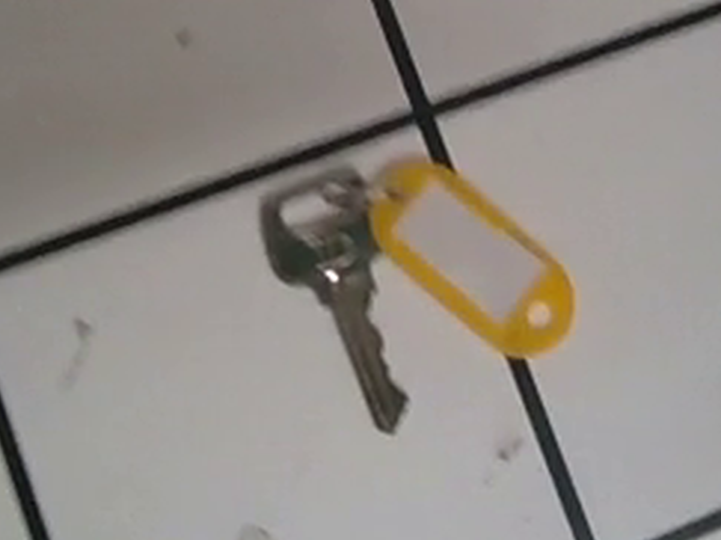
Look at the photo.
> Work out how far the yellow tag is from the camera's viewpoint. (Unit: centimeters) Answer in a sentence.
The depth of the yellow tag is 24.3 cm.
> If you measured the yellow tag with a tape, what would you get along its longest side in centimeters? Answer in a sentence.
End to end, the yellow tag spans about 5.0 cm.
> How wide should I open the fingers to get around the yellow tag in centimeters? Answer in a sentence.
To grasp the yellow tag, the gripper must open about 2.3 cm.
